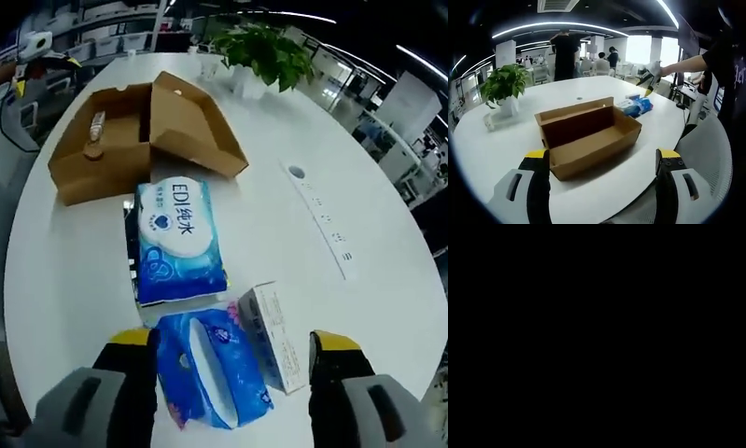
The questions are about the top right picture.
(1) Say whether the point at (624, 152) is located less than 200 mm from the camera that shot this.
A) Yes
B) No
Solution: B) No
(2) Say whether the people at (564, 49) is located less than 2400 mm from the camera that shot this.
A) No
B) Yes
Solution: B) Yes
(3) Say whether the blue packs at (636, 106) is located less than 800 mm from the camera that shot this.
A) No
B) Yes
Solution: B) Yes
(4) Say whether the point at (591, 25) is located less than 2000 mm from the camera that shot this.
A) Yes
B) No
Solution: B) No
